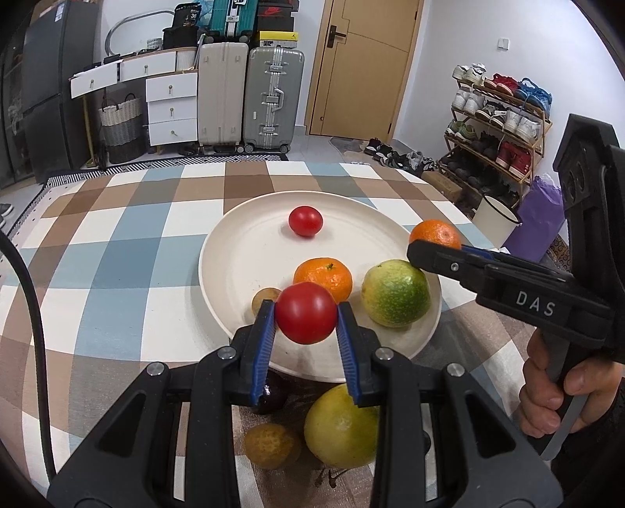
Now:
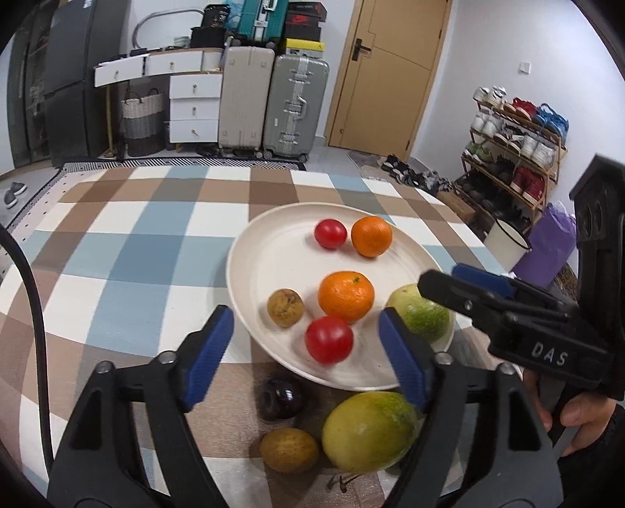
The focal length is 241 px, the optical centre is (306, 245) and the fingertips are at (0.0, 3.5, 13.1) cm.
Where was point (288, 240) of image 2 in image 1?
[263, 231]
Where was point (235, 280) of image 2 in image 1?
[207, 277]
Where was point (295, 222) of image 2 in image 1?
[269, 213]
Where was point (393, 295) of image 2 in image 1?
[370, 280]
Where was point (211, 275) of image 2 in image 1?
[188, 274]
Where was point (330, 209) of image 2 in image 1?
[305, 196]
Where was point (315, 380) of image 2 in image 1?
[291, 374]
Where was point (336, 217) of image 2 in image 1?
[310, 204]
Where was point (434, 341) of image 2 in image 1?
[413, 323]
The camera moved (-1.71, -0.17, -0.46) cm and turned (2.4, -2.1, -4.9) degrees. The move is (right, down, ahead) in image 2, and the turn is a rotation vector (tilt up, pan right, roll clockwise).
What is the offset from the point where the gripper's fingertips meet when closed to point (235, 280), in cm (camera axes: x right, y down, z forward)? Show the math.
In image 1: (207, 277)
Lens distortion: too large to triangulate
Estimated depth ≈ 19.3 cm
Right of the camera ≈ -5.9 cm
Down from the camera ≈ 3.0 cm
From the fingertips = (right, down, depth) − fingertips = (-5.9, 3.0, 19.3) − (0.0, 3.5, 13.1) = (-5.9, -0.5, 6.2) cm
Between the fingers? no
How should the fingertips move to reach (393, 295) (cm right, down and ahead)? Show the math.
In image 1: (370, 280)
Lens distortion: too large to triangulate
Estimated depth ≈ 19.2 cm
Right of the camera ≈ 7.4 cm
Down from the camera ≈ 4.3 cm
From the fingertips = (right, down, depth) − fingertips = (7.4, 4.3, 19.2) − (0.0, 3.5, 13.1) = (7.4, 0.8, 6.1) cm
Between the fingers? no
